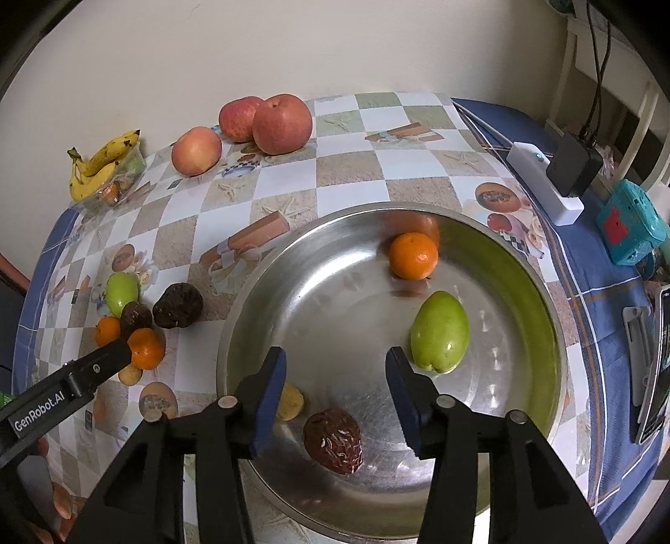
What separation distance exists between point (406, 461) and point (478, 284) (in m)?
0.140

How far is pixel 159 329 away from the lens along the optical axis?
7.95 inches

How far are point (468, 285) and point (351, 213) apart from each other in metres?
0.106

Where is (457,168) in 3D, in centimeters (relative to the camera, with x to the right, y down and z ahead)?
(13.0, -12.5, 22.7)

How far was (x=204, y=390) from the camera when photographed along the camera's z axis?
0.567 feet

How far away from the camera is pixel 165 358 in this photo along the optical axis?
0.188 metres

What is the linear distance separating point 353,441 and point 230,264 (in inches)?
6.96

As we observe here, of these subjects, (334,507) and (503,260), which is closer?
(334,507)

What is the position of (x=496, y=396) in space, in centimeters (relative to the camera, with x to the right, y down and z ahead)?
(11.5, 7.8, 14.4)

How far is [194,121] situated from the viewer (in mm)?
353

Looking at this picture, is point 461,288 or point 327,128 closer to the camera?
point 461,288

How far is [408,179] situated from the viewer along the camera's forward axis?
0.226 metres

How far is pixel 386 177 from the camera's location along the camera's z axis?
0.231 meters

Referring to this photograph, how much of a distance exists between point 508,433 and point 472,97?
52.3 cm

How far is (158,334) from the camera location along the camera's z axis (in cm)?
20.0

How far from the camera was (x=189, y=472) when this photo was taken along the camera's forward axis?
5.52 inches

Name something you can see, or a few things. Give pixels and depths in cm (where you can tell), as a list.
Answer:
- green fruit (439, 331): 13.8 cm
- white power strip (545, 180)
- phone (658, 368)
- small yellow fruit (290, 402): 14.7 cm
- dark brown fruit (333, 440): 12.5 cm
- steel bowl (228, 327): 15.9 cm
